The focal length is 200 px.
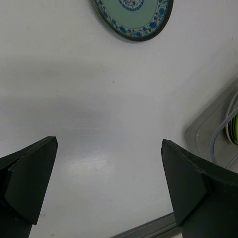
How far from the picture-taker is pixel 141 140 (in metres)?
0.35

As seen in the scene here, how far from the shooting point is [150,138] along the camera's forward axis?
36.4 centimetres

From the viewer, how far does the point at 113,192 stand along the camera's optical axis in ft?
1.11

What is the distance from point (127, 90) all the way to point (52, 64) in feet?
0.40

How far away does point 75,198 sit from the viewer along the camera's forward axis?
30.0 centimetres

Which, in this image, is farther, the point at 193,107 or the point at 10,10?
the point at 193,107

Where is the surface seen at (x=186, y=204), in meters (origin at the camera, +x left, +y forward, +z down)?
(-0.033, 0.096, 0.043)

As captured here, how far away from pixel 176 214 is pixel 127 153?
0.23m

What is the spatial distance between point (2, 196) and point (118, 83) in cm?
24.9

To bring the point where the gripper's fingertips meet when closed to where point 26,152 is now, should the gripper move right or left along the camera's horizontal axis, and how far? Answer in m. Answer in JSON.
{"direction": "left", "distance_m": 0.042}

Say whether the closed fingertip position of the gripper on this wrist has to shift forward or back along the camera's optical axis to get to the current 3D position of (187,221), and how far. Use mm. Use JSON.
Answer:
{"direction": "back", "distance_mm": 55}

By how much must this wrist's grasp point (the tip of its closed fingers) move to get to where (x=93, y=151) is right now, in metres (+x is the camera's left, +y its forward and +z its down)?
(0.031, 0.154, 0.033)

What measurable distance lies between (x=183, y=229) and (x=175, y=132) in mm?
312

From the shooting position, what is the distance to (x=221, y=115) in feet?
1.57

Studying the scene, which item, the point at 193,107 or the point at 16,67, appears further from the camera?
the point at 193,107

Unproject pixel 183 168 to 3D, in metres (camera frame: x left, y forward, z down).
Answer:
(-0.033, 0.100, 0.026)

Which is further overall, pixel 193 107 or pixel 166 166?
pixel 193 107

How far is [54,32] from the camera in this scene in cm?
24.5

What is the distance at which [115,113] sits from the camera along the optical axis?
31.4cm

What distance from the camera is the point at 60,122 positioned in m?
0.27

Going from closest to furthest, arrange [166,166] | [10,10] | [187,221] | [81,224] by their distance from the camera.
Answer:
[187,221] → [166,166] → [10,10] → [81,224]

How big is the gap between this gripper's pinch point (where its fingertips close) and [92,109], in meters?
0.15

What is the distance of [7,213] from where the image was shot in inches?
3.27

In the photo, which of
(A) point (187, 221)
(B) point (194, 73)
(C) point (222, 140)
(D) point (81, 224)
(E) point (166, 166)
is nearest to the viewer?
(A) point (187, 221)

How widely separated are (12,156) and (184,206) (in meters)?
0.09

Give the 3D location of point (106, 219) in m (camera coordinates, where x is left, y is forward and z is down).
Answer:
(0.022, 0.341, 0.179)

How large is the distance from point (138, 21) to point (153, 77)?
0.09 m
